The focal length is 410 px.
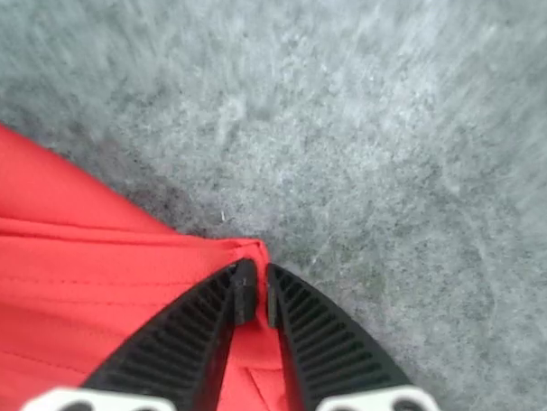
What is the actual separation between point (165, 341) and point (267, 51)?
3.06 inches

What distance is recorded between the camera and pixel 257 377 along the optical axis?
0.134m

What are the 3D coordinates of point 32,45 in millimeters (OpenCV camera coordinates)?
(-66, -43, 112)

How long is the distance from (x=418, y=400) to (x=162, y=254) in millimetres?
77

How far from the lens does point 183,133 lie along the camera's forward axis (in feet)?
0.389

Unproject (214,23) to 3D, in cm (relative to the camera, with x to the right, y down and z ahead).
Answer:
(-1.6, -4.8, 10.9)

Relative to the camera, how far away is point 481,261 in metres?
0.133

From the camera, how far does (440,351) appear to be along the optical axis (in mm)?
145

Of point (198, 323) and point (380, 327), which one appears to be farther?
point (380, 327)

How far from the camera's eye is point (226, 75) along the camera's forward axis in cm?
11.3

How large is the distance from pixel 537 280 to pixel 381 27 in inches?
3.77

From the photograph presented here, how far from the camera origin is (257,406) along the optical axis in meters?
0.138

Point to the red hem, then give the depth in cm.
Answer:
(81, 261), 12.0 cm

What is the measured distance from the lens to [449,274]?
134 mm

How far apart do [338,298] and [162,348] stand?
0.067 meters

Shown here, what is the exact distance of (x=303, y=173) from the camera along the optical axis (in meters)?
0.122

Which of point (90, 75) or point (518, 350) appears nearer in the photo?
point (90, 75)
